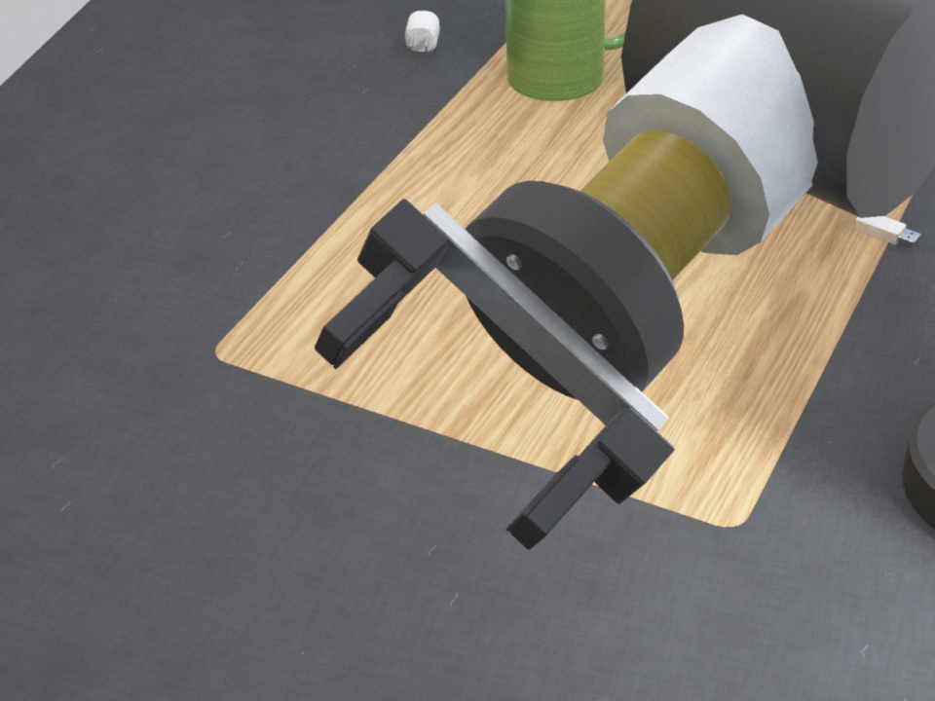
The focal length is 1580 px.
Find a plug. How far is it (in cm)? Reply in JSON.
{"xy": [887, 230], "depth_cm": 110.4}
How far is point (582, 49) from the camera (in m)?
1.24
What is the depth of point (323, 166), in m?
1.21
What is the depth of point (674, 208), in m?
0.48
